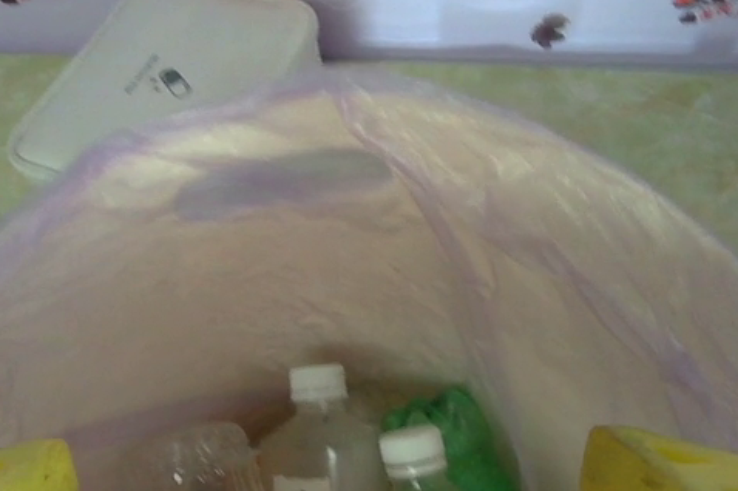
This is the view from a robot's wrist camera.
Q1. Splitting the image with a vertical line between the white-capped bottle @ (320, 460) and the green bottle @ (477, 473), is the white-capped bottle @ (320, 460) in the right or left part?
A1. Left.

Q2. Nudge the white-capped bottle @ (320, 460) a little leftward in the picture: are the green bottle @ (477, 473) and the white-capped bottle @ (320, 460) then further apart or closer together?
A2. Further apart.

